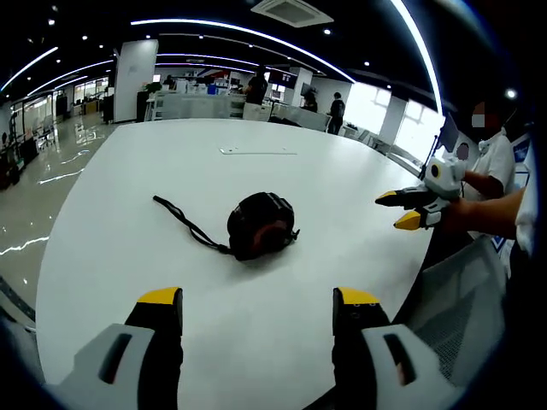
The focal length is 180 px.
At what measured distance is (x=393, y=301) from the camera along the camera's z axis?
0.209m

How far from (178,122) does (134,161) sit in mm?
532

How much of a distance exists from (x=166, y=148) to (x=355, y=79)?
7124mm

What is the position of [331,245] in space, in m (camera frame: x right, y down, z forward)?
(0.114, 0.063, 0.295)

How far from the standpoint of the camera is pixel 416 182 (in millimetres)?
1076

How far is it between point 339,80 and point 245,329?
7.738 metres

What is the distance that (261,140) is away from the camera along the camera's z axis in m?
0.724

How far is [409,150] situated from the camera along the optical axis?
3.815 meters

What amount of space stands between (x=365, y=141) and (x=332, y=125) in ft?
6.143

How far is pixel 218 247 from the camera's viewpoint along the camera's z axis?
9.44 inches

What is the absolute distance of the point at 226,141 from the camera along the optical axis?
63.4 cm

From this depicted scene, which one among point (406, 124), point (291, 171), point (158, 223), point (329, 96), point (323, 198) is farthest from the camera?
point (329, 96)

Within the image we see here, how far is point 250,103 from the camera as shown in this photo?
2662mm

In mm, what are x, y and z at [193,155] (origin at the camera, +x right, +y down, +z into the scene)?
(-208, -156, 476)

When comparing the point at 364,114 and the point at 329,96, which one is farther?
the point at 329,96

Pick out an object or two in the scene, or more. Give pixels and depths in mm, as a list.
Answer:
- tape measure [261, 224]: 201 mm

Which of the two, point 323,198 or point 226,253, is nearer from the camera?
point 226,253

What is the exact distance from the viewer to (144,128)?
65.4 centimetres
